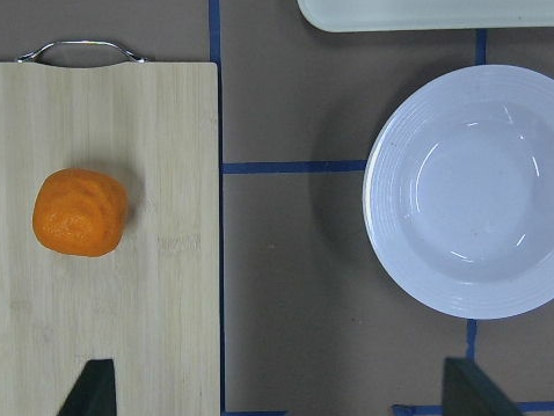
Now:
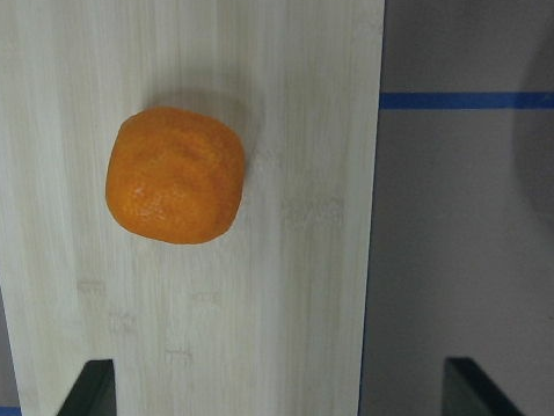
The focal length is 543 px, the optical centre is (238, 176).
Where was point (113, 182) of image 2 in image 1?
[37, 212]
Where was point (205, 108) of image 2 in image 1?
[105, 172]
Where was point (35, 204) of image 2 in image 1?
out of view
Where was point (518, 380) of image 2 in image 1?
[338, 372]
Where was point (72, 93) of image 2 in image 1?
[15, 163]
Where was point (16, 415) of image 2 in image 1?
out of view
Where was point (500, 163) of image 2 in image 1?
[302, 208]
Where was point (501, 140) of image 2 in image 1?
[300, 192]
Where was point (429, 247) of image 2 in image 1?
[263, 269]
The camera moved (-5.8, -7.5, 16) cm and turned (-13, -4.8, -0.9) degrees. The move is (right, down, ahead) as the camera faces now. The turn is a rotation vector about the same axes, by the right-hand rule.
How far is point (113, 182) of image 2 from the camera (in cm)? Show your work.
Same point in image 1: (37, 212)
Lens distortion: small
With the camera's turn undone = (37, 212) rotated by (13, 4.8, 0.9) degrees = (86, 86)
Shift in y = 86 − 182 = -96 px
Pixels from centre = 86 − 176 = -90 px
Depth = (focal length × move down − pixels from centre × move ahead) ÷ shift = (543 × (-7.5) − (-90) × 16) ÷ (-96) = (-4072.5 − (-1440)) ÷ (-96) = -2632.5 ÷ (-96) = 27.4 cm
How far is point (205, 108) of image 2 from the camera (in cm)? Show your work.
Same point in image 1: (105, 172)
Lens distortion: small
With the camera's turn undone = (105, 172) rotated by (13, 4.8, 0.9) degrees = (151, 46)
Shift in y = 46 − 108 = -62 px
Pixels from centre = 46 − 176 = -130 px
Depth = (focal length × move down − pixels from centre × move ahead) ÷ shift = (543 × (-7.5) − (-130) × 16) ÷ (-62) = (-4072.5 − (-2080)) ÷ (-62) = -1992.5 ÷ (-62) = 32.1 cm
